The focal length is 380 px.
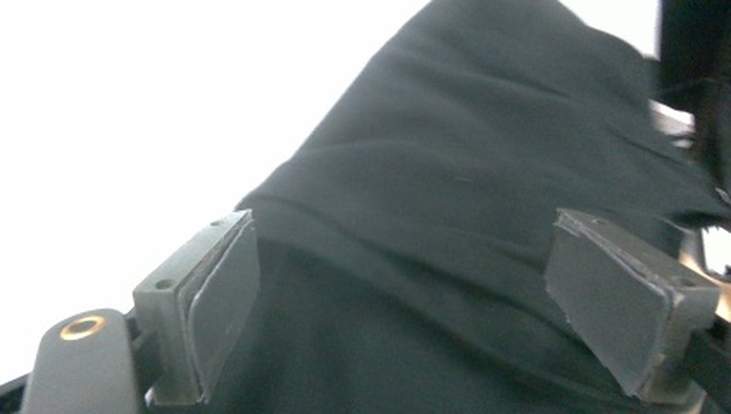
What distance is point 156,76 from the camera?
183mm

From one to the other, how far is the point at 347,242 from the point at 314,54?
4.55 inches

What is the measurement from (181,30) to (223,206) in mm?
111

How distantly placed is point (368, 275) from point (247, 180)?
2.70 inches

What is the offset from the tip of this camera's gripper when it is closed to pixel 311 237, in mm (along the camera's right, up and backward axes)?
(-34, -6, -53)

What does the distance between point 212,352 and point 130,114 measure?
14.5cm

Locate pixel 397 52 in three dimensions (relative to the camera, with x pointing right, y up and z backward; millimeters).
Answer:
(19, 96, -232)

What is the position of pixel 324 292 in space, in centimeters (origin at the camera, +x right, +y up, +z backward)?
(-1.7, -3.6, -15.9)

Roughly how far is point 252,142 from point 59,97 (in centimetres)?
8.7

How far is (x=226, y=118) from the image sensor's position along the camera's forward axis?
0.593 ft

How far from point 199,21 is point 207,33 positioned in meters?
0.010

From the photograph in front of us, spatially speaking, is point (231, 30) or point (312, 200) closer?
point (312, 200)

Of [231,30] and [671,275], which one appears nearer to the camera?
[671,275]

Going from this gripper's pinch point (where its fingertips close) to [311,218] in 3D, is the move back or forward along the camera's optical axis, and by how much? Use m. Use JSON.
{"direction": "forward", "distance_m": 0.058}

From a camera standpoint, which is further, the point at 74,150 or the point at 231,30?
the point at 231,30

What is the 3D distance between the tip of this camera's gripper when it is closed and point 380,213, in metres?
0.066

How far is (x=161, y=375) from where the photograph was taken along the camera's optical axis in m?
0.064

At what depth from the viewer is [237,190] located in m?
0.165

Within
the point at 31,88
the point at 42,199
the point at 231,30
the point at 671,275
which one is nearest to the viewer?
the point at 671,275

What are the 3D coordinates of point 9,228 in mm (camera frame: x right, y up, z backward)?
(-132, -8, -137)

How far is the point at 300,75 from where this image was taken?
0.205 metres

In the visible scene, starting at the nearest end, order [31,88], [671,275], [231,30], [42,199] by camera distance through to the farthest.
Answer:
[671,275]
[42,199]
[31,88]
[231,30]

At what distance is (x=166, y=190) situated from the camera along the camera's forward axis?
157 millimetres

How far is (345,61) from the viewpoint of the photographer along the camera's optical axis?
0.219 meters

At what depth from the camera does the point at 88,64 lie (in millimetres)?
178

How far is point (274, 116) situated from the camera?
7.40 inches

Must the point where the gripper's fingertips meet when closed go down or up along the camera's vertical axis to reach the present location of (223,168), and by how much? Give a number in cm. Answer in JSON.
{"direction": "up", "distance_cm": 2.5}
